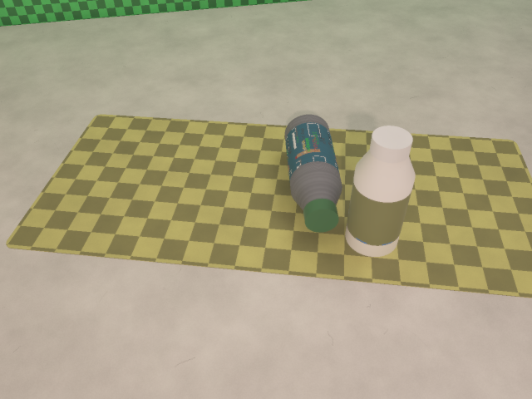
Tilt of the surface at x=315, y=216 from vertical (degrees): 0
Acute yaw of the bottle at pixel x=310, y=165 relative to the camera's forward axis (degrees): 1
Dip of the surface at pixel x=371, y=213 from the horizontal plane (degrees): 90
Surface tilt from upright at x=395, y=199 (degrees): 0
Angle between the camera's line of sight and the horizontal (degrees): 44
